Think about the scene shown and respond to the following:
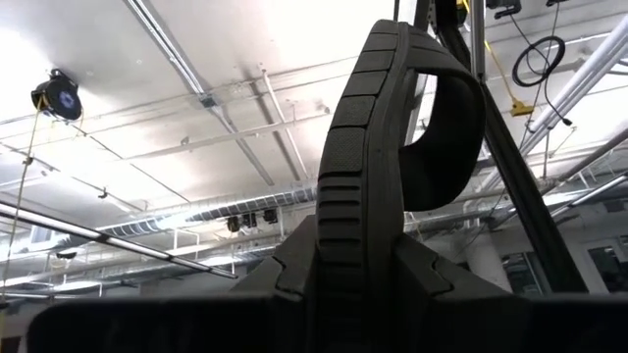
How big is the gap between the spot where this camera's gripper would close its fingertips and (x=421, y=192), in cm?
7.7

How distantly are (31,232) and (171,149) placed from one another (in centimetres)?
289.9

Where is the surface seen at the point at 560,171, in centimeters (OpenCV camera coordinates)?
(343.0, -12.2, 440.0)

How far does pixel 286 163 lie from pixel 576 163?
3.891 m

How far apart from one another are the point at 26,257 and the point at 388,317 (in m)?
6.028

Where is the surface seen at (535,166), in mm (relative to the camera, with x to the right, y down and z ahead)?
(2938, -183, 4214)

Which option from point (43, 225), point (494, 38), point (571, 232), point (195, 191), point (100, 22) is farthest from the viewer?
point (571, 232)

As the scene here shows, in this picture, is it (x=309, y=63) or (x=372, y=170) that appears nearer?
(x=372, y=170)

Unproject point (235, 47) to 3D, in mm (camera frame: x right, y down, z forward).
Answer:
(-592, -966, 2306)

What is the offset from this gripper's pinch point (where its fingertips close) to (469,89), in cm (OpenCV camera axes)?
(5.6, -5.8, 2.7)

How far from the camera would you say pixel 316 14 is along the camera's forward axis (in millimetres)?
2134

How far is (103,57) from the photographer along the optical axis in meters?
2.255

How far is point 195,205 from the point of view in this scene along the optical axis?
441.9 centimetres

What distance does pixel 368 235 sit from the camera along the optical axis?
81mm

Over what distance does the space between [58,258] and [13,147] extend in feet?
8.300

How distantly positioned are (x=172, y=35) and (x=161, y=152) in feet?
4.951

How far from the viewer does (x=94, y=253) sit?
481.4 centimetres

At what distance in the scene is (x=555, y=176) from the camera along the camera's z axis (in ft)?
14.663

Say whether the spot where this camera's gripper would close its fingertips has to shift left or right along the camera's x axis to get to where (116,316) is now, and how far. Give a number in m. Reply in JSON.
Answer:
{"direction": "left", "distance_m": 0.032}

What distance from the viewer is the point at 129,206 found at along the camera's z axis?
14.277ft

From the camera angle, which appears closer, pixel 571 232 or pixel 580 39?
pixel 580 39

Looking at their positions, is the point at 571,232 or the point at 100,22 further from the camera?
the point at 571,232

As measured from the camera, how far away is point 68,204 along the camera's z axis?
4.065 metres

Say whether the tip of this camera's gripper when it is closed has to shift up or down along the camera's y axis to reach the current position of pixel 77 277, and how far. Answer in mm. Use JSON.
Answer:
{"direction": "down", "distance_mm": 1485}

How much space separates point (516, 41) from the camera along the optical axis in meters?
2.501

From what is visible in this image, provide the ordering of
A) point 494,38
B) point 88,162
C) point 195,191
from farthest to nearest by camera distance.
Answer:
point 195,191 > point 88,162 > point 494,38
